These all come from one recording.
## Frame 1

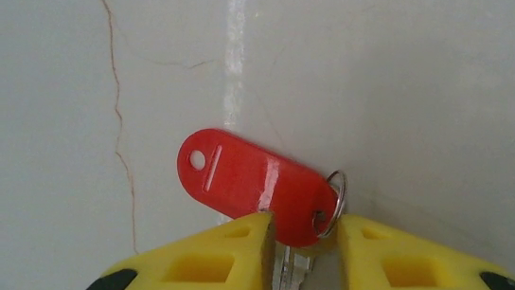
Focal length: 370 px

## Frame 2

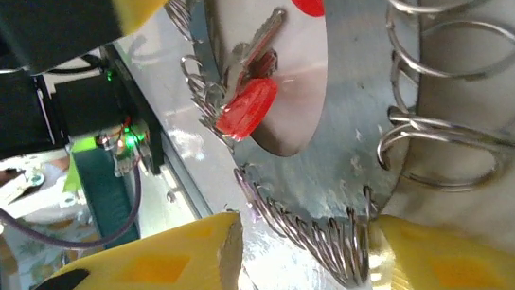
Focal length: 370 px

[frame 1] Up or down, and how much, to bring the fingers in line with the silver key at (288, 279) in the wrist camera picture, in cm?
1.9 cm down
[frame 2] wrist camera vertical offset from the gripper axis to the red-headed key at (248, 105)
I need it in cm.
1.3 cm up
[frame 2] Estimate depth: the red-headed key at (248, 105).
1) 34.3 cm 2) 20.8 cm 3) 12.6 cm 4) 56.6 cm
3
